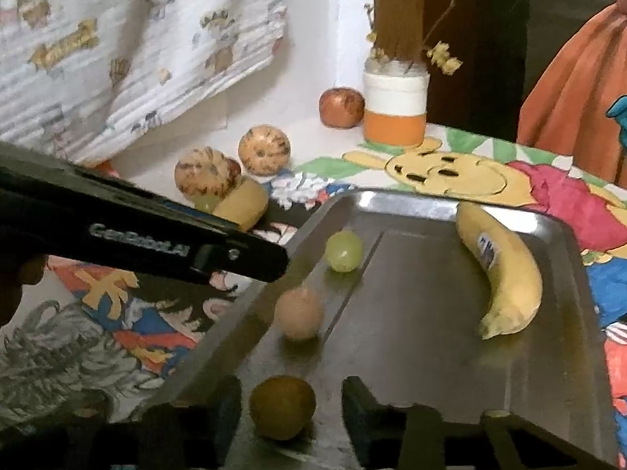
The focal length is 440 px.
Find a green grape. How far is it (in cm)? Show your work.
Position in the image: (343, 249)
Edges: (344, 230), (344, 272)
Size in the image = 272 − 230 = 42 px
Physical size ≈ 2.8 cm
Depth = focal length × physical size / size in the image = 440 × 2.8 / 42 = 29.3 cm
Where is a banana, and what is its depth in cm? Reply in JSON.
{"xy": [498, 249], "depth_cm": 24.3}
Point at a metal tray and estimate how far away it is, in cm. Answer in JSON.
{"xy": [401, 321], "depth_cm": 24.3}
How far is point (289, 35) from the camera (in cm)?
53.5
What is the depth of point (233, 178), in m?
0.388
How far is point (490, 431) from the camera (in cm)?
7.8
